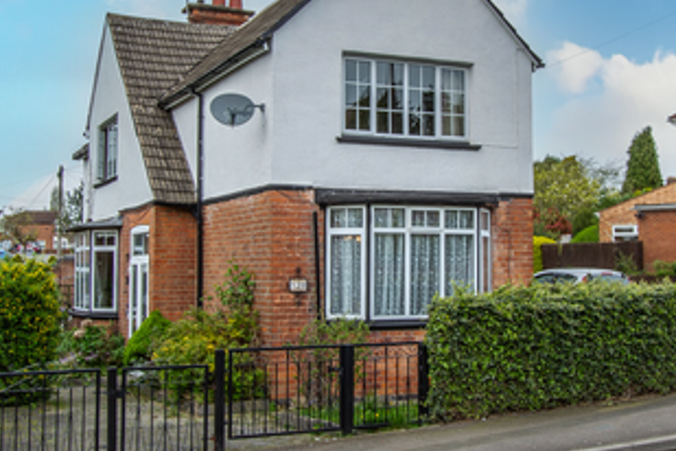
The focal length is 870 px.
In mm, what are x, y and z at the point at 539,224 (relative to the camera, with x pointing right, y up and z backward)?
(11538, 56, -49674)

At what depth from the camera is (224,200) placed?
15.2m

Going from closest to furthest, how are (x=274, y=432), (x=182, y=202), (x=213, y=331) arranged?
1. (x=274, y=432)
2. (x=213, y=331)
3. (x=182, y=202)

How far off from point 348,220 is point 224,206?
260 centimetres

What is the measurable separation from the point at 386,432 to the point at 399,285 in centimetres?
373

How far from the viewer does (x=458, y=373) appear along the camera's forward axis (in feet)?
35.2

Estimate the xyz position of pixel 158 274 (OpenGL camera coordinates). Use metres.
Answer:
(-3.28, -0.90, -15.99)

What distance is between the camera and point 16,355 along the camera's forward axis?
1282 centimetres

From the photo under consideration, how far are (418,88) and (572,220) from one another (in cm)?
3666

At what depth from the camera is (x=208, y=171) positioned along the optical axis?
52.0 ft

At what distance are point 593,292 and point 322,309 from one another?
13.4 feet

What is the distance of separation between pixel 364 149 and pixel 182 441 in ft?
19.1

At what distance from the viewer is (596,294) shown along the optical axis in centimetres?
1169

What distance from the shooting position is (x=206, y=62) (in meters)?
17.8

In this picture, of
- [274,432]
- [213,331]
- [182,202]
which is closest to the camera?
[274,432]

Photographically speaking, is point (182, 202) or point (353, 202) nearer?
point (353, 202)

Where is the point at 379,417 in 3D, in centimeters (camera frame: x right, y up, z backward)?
(52, -238, -1076)

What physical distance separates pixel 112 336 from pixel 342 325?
23.5 feet

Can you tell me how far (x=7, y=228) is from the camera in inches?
2364

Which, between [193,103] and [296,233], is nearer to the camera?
[296,233]

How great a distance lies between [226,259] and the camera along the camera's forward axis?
14951 millimetres

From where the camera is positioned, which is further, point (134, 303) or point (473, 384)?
point (134, 303)

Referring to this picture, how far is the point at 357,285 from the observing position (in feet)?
44.5
